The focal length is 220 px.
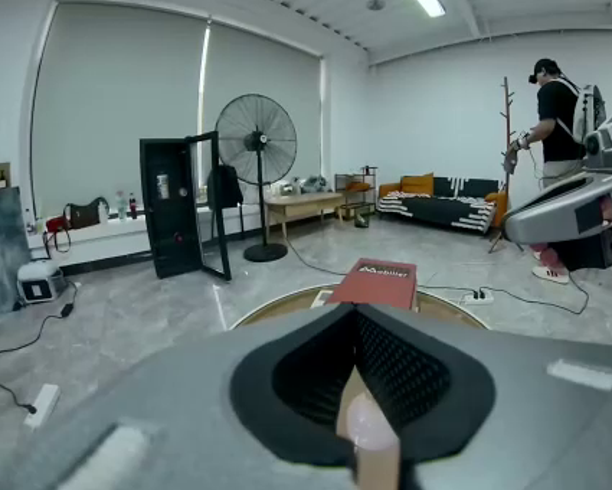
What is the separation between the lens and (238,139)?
162.1 cm

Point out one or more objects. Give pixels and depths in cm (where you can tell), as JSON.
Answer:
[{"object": "standing fan", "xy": [255, 143], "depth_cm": 169.8}, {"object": "person", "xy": [556, 130]}, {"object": "sofa", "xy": [439, 201], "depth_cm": 233.7}, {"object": "black cabinet", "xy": [172, 208], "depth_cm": 163.4}, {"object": "red book", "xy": [375, 281], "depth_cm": 50.6}]

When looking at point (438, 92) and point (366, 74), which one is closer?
point (438, 92)

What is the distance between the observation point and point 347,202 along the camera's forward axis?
11.028 ft

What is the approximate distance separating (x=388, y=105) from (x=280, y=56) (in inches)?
75.21

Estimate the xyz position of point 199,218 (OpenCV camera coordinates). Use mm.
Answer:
(-840, -185, 1674)

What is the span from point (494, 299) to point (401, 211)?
6.144ft

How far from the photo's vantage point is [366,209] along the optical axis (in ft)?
10.780

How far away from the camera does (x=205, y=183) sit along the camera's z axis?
1516 mm

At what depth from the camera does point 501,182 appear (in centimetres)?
204.4

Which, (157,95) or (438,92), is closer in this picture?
(157,95)

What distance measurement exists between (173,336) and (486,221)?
2835 mm

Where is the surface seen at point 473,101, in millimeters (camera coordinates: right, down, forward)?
(2223, -1882, 1962)

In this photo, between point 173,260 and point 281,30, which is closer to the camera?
point 173,260

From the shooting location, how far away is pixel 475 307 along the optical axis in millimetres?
1029

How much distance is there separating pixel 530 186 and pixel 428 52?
252.0cm

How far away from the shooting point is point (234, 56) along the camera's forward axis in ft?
6.454

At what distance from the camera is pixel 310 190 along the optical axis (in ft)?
9.741
